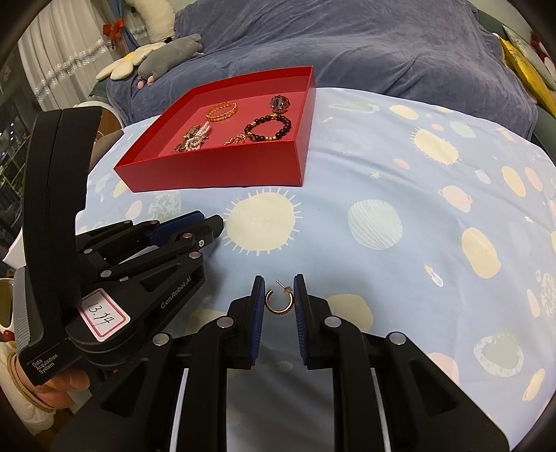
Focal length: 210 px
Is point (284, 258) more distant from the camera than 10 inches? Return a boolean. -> false
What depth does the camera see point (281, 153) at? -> Roughly 6.4 inches.
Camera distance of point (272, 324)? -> Point (272, 324) sits about 5.1 inches away.
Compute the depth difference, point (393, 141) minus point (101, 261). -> I'd say 4.5 inches.
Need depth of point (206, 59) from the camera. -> Roughly 29.7 inches from the viewpoint.
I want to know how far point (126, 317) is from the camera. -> About 2.5 inches.
